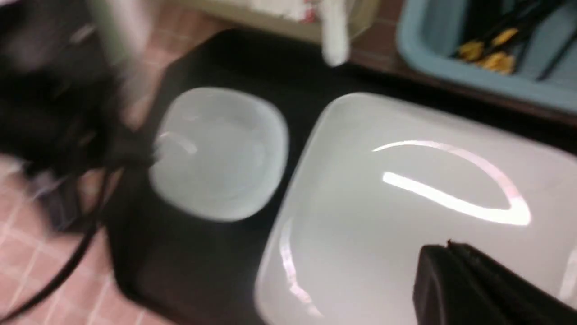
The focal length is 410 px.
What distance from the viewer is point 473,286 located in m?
0.089

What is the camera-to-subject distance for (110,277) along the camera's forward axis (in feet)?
1.373

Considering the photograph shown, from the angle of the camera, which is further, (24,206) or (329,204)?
(24,206)

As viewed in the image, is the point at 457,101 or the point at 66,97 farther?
the point at 457,101

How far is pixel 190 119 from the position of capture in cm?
41.9

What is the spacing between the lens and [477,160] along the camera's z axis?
361 mm

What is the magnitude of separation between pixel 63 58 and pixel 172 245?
0.754 ft

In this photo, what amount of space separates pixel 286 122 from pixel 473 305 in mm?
335

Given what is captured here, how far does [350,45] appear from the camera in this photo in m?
0.419

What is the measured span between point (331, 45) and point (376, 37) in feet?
0.410

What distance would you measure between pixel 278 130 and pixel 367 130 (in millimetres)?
87

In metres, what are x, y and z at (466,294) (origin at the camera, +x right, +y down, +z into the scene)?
(0.036, 0.026, 0.088)

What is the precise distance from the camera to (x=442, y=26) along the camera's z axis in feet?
1.251

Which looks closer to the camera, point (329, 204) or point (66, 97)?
point (66, 97)

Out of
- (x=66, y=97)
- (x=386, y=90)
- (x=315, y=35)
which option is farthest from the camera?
(x=386, y=90)

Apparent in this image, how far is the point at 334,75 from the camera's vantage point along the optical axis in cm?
40.7

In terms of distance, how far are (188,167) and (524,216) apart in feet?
1.027

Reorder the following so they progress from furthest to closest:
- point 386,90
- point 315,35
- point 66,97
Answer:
1. point 386,90
2. point 315,35
3. point 66,97

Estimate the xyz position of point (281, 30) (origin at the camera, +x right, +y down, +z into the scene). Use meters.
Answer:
(-0.012, -0.114, 0.337)

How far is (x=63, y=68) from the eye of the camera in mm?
230

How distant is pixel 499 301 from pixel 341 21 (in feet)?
0.870

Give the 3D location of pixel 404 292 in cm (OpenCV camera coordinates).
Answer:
(9.2, 10.6, 35.4)

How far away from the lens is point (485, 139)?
1.182 feet
